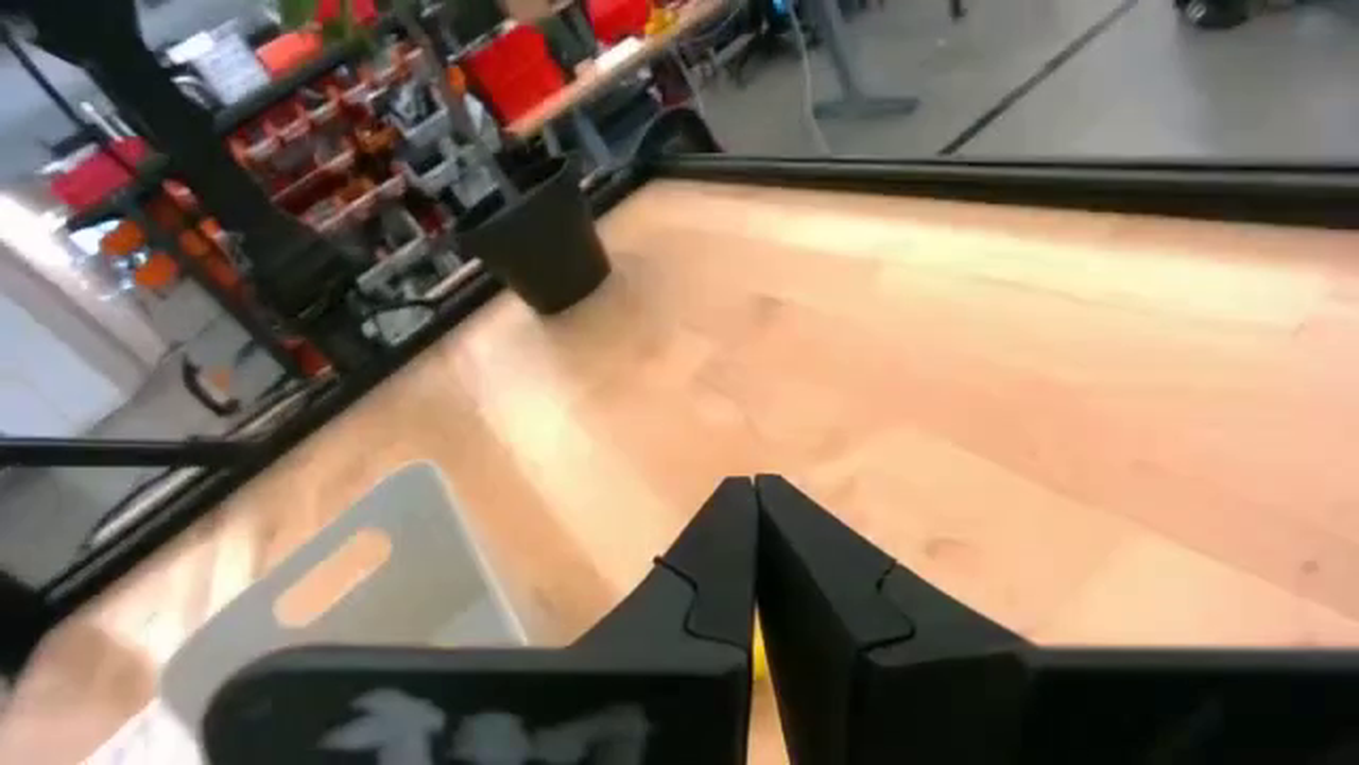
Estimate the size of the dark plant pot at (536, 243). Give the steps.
Physical size ≈ 9.8 cm
Edges: (487, 267), (591, 214)
Size in the image = √((591 - 487)² + (267 - 214)²) = 117 px
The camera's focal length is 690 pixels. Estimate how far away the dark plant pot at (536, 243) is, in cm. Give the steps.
Depth = focal length · physical size / size in the image = 690 · 9.8 / 117 = 57.8 cm
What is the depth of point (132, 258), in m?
2.427
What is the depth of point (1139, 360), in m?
0.260
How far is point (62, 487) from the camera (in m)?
4.344
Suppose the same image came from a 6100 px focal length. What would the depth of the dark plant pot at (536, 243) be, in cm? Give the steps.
Depth = focal length · physical size / size in the image = 6100 · 9.8 / 117 = 510.9 cm
